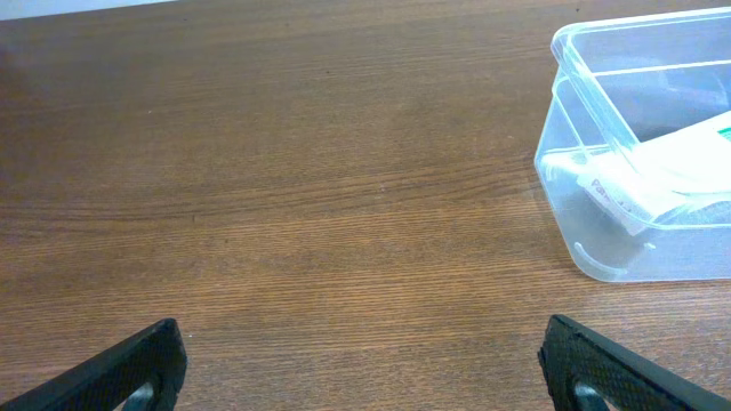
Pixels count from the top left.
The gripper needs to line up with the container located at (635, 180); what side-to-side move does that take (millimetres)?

Right by 120 millimetres

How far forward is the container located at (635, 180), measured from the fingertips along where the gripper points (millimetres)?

81 millimetres

